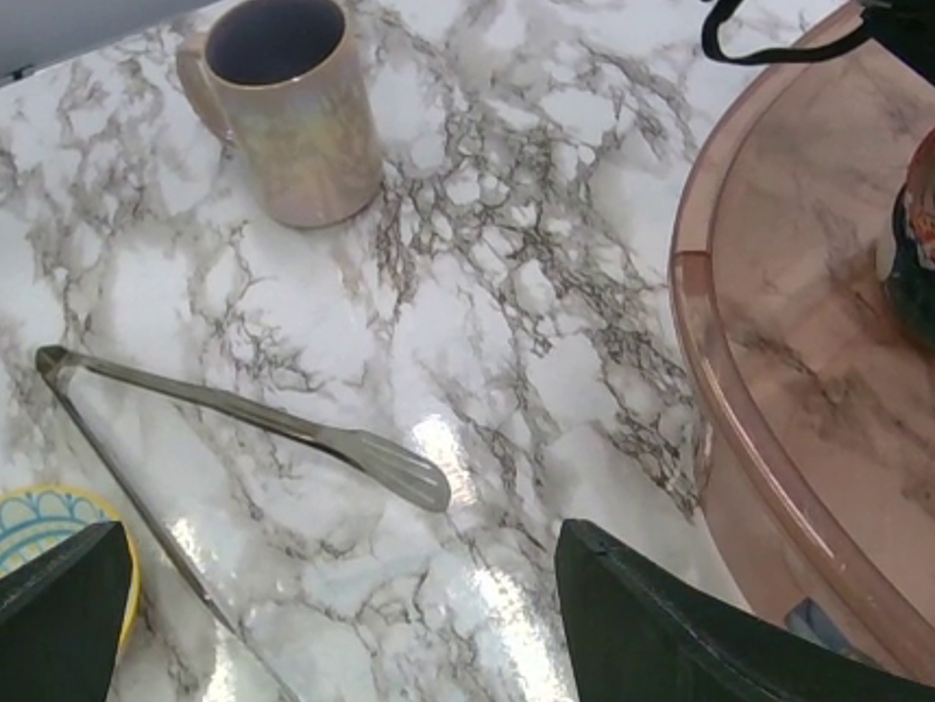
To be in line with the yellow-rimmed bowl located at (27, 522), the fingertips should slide 17.2 centimetres left.
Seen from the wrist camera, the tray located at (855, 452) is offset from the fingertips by 24.8 centimetres right.
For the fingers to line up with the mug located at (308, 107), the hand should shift 2.8 centimetres left.
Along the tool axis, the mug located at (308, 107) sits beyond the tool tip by 36.1 centimetres.
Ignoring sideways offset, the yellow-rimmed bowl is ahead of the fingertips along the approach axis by 16.8 centimetres.
